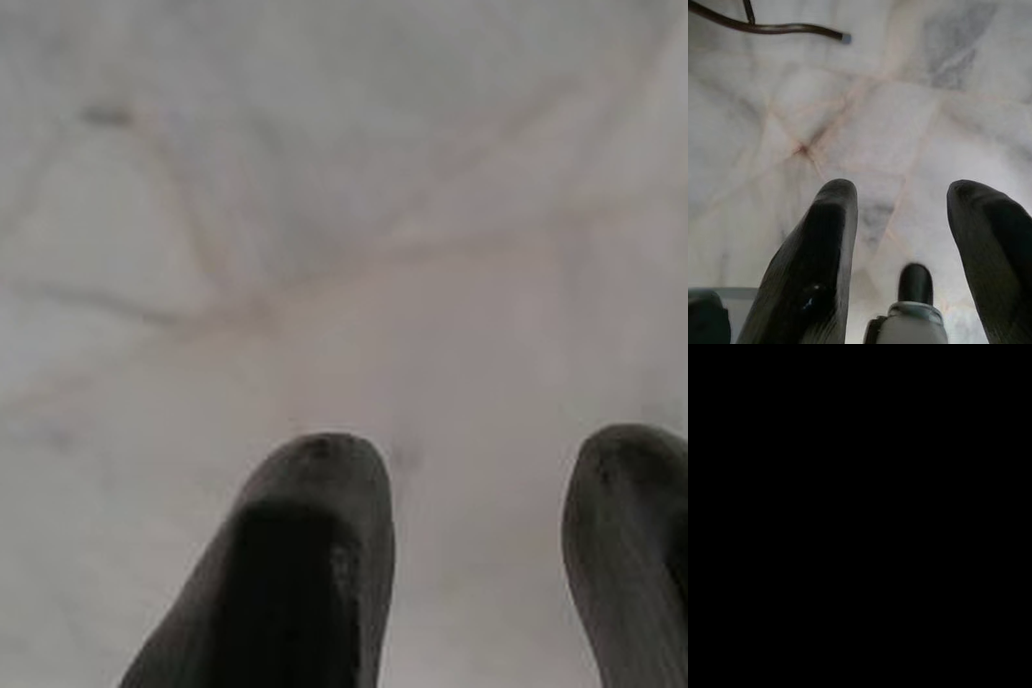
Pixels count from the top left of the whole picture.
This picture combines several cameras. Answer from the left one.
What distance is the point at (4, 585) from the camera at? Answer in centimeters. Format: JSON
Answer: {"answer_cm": 70.3}
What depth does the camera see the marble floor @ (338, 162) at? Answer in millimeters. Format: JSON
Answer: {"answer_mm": 713}
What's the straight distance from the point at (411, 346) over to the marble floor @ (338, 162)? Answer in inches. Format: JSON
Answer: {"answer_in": 5.4}
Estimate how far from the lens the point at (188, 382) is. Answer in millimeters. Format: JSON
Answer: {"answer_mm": 702}
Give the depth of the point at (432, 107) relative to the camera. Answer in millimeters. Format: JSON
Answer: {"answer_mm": 710}
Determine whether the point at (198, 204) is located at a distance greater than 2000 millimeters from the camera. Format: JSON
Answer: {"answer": false}
